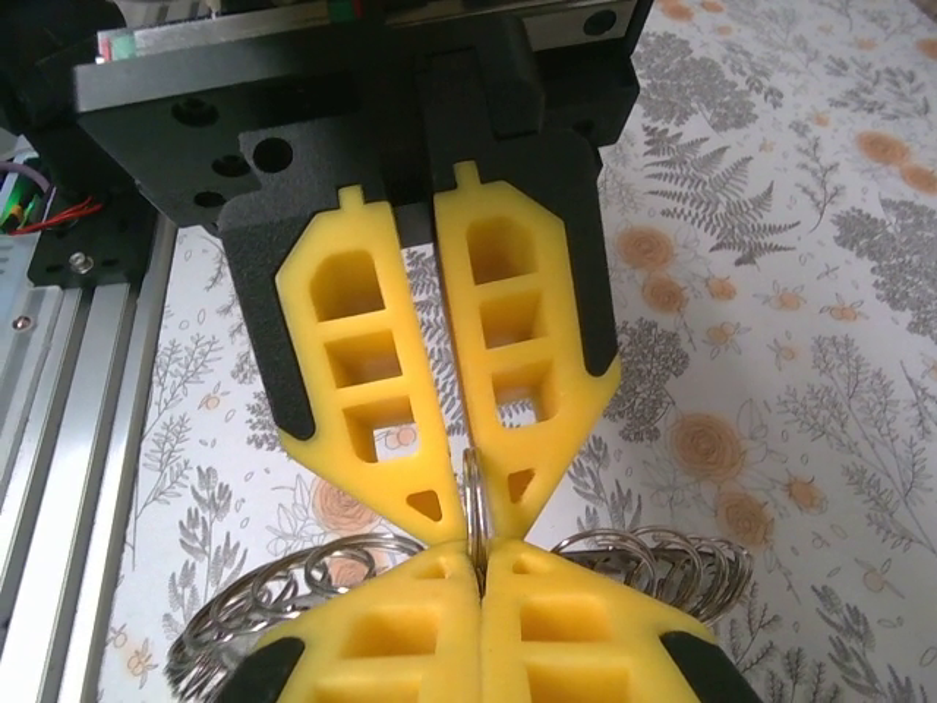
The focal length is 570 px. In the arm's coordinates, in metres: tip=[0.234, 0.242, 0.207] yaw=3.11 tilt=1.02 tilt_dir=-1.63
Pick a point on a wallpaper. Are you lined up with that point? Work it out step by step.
Wallpaper: pixel (769, 182)
Going straight down, the gripper lands at: (459, 670)
Offset right in the image ≈ 0.238 m
Offset up in the image ≈ 0.322 m
Image right, in the arm's axes = (cos(yaw), sin(yaw)) = (cos(3.11), sin(3.11)) = (-1.000, 0.032)
Image up, in the arm's axes = (-sin(yaw), cos(yaw)) = (-0.032, -1.000)
Move = offset right × image right + offset up × image up = 0.238 × (-1.000, 0.032) + 0.322 × (-0.032, -1.000) = (-0.248, -0.314) m
Target = tip + move = (0.234, 0.242) + (-0.248, -0.314) = (-0.014, -0.072) m
Length of the move = √((-0.248)² + (-0.314)²) = 0.400 m
Lined up (within 0.02 m)? 0.400 ≥ 0.02, so no
